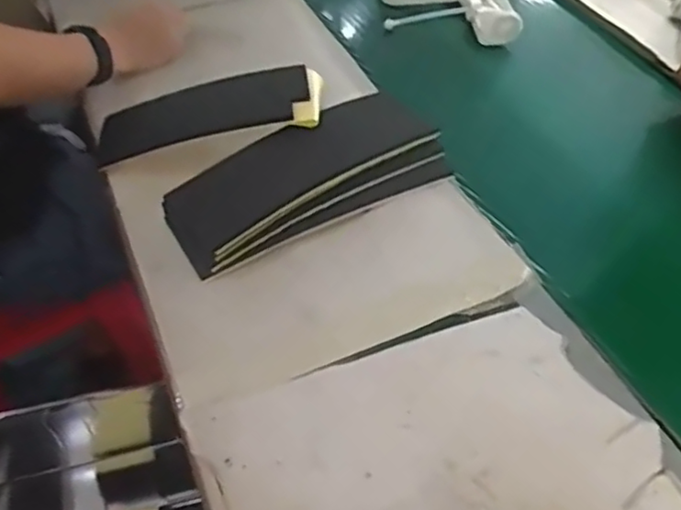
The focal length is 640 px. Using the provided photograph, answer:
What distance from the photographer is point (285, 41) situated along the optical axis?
106.8 centimetres

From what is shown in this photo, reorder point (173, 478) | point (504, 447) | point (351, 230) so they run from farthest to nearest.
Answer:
1. point (173, 478)
2. point (351, 230)
3. point (504, 447)

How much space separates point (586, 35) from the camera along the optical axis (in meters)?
1.034

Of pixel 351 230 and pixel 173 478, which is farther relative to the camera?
pixel 173 478

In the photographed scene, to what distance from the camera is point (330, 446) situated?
1.640 feet

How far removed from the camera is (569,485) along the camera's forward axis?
1.564ft

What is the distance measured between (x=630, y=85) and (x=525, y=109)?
16.5 centimetres

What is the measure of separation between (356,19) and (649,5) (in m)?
0.939

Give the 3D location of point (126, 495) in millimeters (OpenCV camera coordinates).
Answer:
(-389, 437, 1167)

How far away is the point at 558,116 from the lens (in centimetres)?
107.7

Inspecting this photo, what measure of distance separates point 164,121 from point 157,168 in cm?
13.6

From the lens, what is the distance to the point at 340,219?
2.163 feet

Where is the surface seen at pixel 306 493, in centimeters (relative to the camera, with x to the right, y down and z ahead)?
(-2.5, 17.7, 47.6)

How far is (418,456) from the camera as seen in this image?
49.1 cm

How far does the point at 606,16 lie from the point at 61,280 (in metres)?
0.923

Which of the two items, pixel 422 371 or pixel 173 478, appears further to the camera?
pixel 173 478

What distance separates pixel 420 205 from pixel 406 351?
16.9 cm

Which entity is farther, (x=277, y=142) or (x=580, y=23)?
(x=580, y=23)

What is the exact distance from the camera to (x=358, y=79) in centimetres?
77.9

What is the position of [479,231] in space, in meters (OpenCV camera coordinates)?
(0.134, -0.022, 0.619)

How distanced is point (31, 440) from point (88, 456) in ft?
0.411

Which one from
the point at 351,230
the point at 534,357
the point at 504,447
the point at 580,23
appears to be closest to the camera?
the point at 504,447

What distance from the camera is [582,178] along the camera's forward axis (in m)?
1.100
